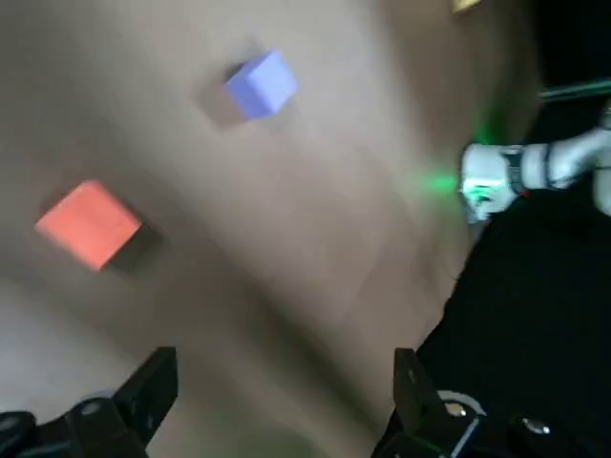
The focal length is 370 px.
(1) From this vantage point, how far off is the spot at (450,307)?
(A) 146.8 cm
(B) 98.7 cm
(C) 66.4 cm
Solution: (B)
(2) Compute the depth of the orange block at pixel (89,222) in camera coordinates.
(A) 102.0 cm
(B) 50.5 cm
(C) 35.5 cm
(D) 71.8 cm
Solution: (C)
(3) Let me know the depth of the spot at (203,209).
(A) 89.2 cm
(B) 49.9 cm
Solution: (B)
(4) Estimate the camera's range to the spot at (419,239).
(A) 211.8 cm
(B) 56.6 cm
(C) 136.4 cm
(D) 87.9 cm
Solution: (D)
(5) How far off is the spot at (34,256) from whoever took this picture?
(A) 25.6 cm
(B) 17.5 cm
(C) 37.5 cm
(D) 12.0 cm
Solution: (C)
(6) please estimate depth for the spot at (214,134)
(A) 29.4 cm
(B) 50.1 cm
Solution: (B)
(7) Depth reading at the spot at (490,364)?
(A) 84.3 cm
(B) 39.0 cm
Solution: (A)
